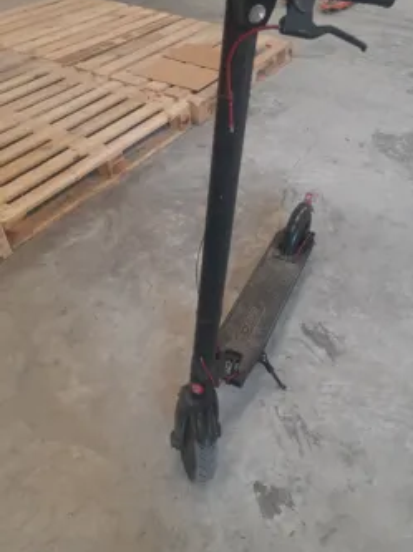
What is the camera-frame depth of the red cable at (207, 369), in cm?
105.0
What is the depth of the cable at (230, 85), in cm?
67.9
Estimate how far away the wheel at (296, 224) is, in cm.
174.6
